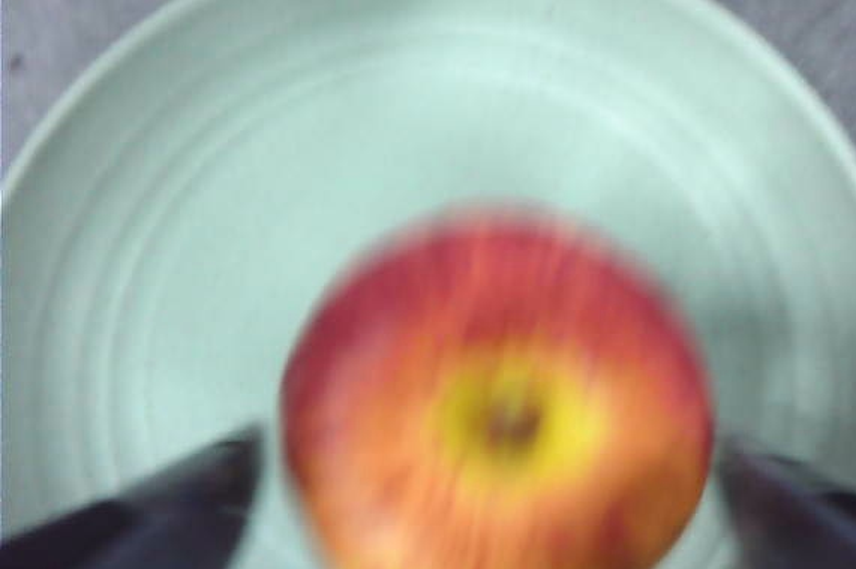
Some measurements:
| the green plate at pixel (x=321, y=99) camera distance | 18.6cm |
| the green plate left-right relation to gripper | left |
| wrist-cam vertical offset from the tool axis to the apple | up by 2.2cm |
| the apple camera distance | 9.5cm |
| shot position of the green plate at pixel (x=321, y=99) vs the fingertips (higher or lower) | higher |
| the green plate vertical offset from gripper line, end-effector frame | up by 5.9cm |
